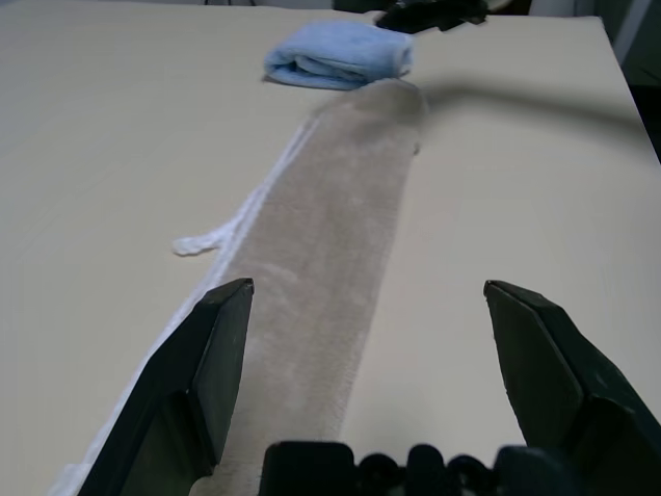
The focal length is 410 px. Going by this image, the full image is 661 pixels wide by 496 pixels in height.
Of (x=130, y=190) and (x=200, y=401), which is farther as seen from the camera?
(x=130, y=190)

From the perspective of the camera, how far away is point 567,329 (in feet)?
0.280

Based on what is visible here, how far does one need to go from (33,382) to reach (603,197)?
0.401m

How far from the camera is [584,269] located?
26.4cm

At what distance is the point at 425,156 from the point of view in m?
0.366

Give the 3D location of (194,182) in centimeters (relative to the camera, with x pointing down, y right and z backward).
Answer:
(-5.4, -11.3, -34.2)

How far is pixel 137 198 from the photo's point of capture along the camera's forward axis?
332 mm

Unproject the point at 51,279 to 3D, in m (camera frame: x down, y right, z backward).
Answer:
(0.021, -0.189, -0.275)

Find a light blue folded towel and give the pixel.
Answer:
(339, 54)

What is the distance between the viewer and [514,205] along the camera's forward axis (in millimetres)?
312

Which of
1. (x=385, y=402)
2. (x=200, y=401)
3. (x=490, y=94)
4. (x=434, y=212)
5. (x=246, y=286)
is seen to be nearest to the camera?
(x=200, y=401)

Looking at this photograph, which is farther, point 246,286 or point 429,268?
point 429,268

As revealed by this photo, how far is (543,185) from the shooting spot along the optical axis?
0.327m

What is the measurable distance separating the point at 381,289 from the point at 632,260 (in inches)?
6.58

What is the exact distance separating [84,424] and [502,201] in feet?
1.008

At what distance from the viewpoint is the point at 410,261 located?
0.278 metres

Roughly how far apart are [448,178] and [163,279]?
234mm

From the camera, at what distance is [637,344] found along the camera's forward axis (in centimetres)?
22.4
